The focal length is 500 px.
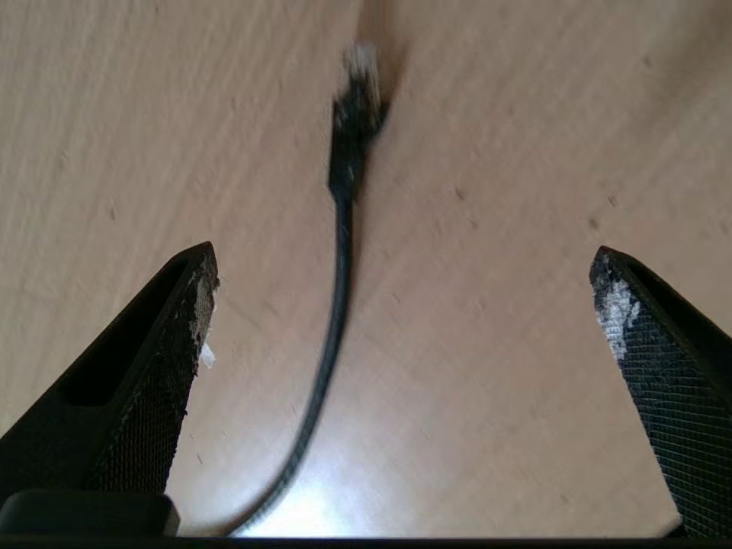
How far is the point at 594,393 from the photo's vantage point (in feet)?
0.548

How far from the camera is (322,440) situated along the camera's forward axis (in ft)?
0.627

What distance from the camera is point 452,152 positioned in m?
0.146

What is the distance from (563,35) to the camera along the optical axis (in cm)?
13.2

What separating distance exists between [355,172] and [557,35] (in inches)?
2.57

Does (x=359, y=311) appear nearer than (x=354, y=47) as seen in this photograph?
No

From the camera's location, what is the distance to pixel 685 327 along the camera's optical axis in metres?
0.088

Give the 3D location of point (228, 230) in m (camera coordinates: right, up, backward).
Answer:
(-0.046, 0.014, -0.166)

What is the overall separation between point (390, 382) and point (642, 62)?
0.123m

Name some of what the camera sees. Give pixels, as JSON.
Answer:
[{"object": "ethernet cable", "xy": [340, 305]}]

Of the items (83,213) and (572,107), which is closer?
(572,107)

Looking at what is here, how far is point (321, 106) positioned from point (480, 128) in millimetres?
47

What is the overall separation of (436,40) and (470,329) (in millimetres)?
88

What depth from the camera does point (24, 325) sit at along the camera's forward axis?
0.636 ft

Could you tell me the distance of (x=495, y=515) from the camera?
0.627ft

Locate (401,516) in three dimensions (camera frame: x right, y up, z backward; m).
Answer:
(0.014, -0.098, -0.198)

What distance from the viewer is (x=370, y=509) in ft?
0.655

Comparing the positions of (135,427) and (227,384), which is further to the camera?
(227,384)
